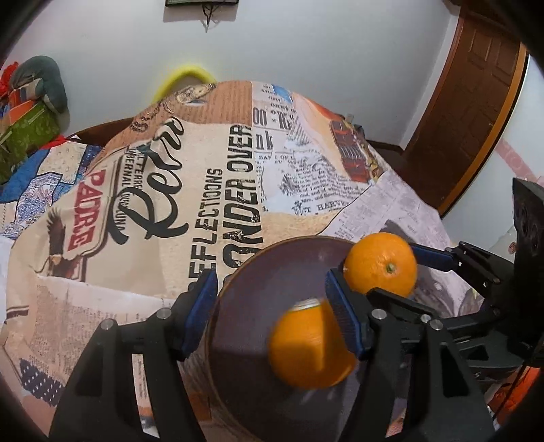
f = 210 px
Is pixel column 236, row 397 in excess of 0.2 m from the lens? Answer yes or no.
No

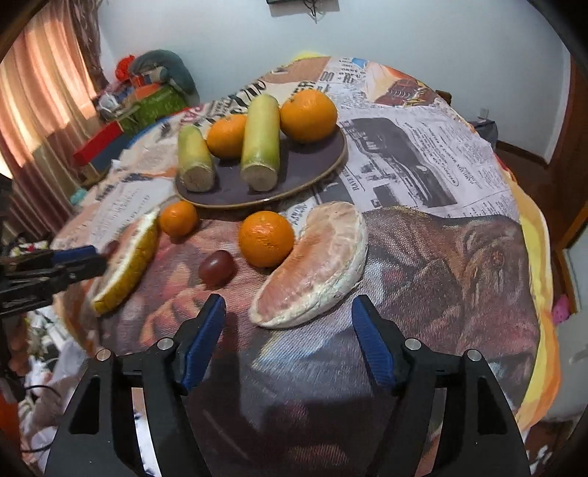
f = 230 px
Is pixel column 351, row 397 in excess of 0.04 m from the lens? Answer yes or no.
Yes

